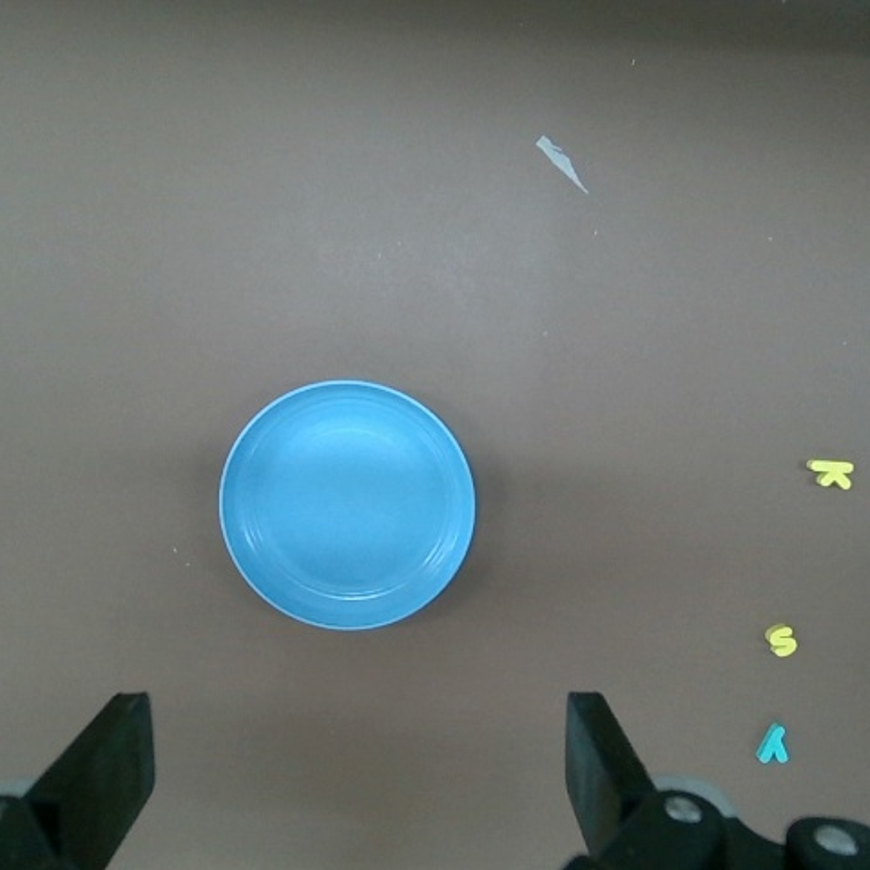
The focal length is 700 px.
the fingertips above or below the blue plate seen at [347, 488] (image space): below
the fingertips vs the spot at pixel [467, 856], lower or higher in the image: higher
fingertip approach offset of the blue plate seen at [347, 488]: 15.6 inches
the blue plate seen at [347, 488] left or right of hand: left
